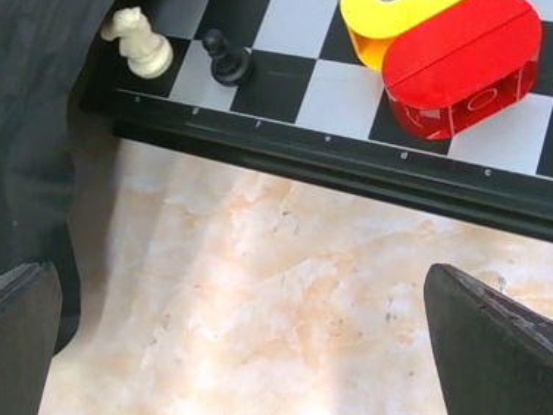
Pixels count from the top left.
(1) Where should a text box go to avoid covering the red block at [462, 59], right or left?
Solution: left
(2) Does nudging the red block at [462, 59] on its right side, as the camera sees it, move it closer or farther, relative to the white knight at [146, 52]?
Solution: closer
